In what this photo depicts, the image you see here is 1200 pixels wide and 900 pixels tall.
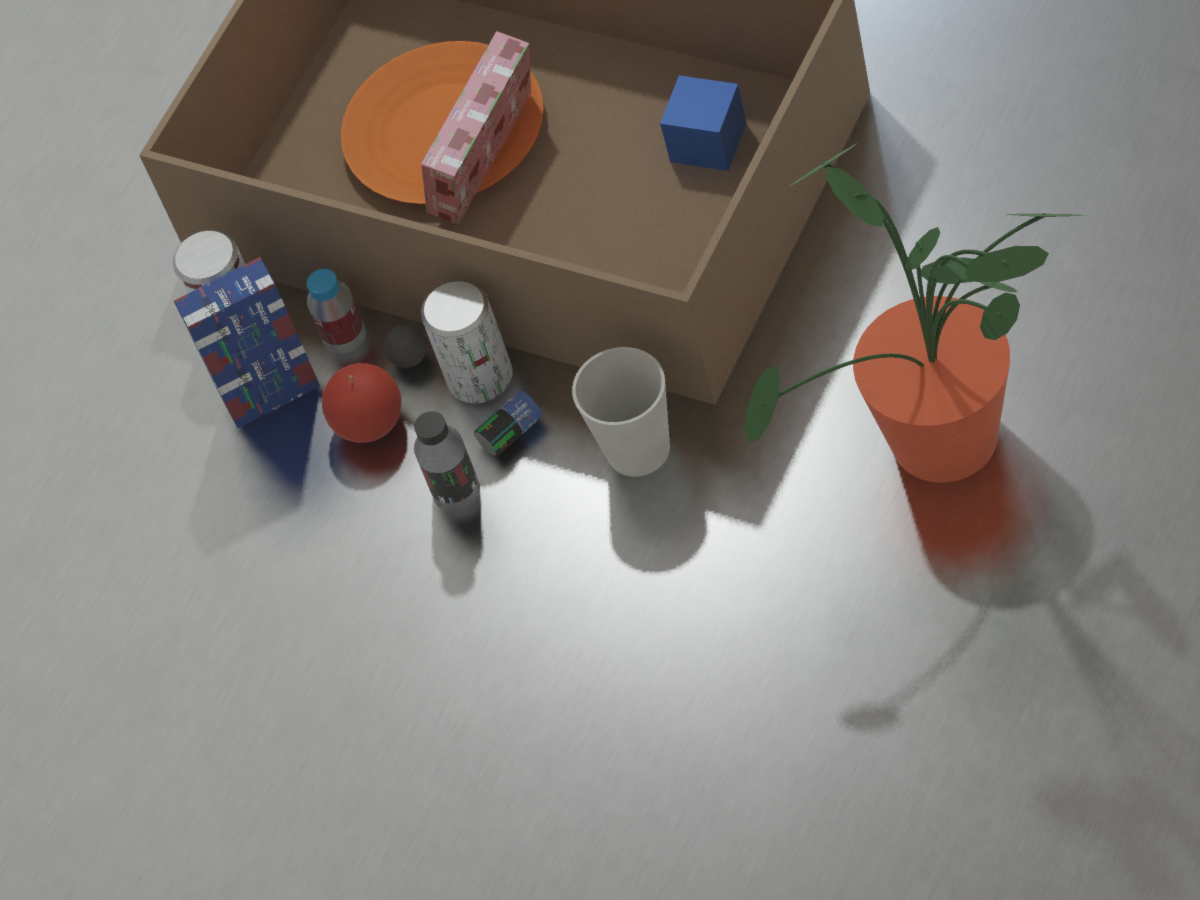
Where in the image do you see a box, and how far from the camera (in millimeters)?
(476, 128), 3211 millimeters

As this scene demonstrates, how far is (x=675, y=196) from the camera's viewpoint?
325.5 cm

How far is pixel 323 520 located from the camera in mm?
3118

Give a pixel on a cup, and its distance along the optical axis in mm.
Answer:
(625, 408), 3092 mm

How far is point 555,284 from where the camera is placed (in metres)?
3.049

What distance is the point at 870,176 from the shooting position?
322.8cm

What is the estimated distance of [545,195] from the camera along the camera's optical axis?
10.779 ft

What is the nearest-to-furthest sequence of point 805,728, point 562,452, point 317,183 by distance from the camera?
point 805,728 → point 562,452 → point 317,183

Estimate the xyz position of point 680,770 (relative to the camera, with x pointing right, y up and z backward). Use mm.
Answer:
(72, -288, -2898)

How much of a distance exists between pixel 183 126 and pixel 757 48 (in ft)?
1.926

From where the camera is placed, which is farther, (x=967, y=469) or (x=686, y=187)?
(x=686, y=187)

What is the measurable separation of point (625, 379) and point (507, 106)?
1.214 feet

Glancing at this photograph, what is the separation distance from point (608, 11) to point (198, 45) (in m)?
0.465

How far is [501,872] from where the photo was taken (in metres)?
2.874

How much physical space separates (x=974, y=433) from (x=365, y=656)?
60.4 centimetres

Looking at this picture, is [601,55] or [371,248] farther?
[601,55]

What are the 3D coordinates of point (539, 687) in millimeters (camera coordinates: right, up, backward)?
(-56, -219, -2972)

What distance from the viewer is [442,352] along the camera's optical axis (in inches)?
121.80

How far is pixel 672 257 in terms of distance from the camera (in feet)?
10.541
